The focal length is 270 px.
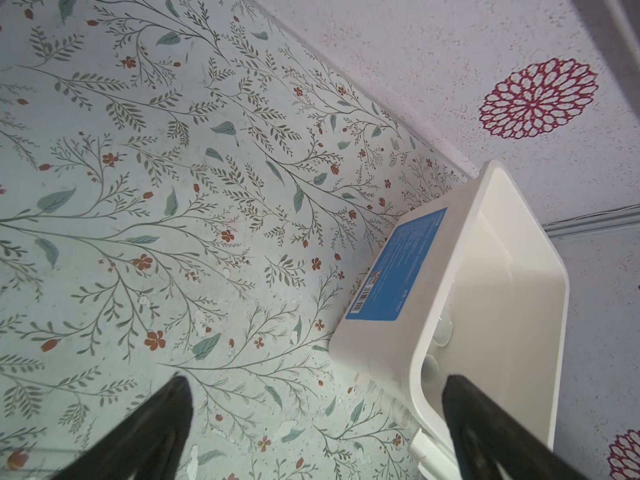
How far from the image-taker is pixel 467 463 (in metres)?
0.083

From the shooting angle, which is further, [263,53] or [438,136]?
[438,136]

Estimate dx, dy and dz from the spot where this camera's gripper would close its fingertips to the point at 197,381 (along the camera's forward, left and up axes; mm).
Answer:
(194, 130, -91)

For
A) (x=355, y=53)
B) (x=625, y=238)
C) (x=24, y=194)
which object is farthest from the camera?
(x=625, y=238)

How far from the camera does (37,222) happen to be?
24.6cm

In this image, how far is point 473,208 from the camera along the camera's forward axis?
0.307 m

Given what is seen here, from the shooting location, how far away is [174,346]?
11.17 inches

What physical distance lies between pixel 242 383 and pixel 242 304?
8.3cm

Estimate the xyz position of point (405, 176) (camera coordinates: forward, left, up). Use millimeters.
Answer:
(526, -167, 117)

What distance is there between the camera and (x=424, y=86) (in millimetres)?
513

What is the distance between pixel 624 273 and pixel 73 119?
109.4 centimetres

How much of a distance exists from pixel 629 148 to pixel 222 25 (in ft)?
2.548

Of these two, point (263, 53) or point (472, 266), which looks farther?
point (472, 266)

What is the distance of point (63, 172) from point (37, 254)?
7.6cm

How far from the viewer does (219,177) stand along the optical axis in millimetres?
339

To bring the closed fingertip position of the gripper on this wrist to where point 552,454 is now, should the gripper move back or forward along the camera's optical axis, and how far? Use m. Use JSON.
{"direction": "back", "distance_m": 0.035}

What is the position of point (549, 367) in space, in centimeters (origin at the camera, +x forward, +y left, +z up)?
(34.6, -29.5, -15.3)

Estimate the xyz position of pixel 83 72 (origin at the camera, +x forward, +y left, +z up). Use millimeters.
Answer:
(284, 250, 166)

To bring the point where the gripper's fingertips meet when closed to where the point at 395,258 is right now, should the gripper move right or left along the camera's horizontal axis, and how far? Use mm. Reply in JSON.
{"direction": "right", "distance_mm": 108}

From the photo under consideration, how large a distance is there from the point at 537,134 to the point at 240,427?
716 millimetres

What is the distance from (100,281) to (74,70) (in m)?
0.209

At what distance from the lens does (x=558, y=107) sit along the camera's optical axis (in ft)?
1.616

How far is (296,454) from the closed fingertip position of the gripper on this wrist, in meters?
0.304

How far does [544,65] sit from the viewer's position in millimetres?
435

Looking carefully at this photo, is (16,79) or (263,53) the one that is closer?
(16,79)

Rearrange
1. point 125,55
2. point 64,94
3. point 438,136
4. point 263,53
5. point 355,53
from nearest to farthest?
point 64,94, point 125,55, point 263,53, point 355,53, point 438,136

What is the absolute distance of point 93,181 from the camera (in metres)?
0.272
